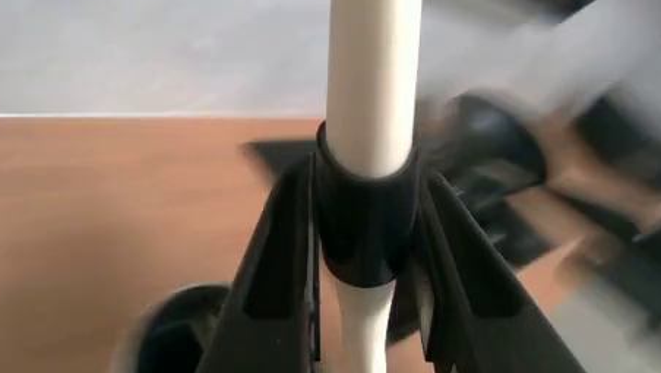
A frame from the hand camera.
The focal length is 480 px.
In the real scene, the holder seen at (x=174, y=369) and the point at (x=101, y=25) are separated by 0.505m, point to point.
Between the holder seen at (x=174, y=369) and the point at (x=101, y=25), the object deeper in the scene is the point at (x=101, y=25).
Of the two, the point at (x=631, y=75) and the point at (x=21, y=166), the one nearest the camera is the point at (x=21, y=166).
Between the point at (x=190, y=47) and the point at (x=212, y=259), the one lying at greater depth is the point at (x=190, y=47).
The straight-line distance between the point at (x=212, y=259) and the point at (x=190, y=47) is 0.338m.
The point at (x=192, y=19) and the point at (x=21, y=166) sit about 0.309m from each other.
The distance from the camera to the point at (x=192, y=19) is 0.699m.
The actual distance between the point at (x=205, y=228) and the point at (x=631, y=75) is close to 1.635m.
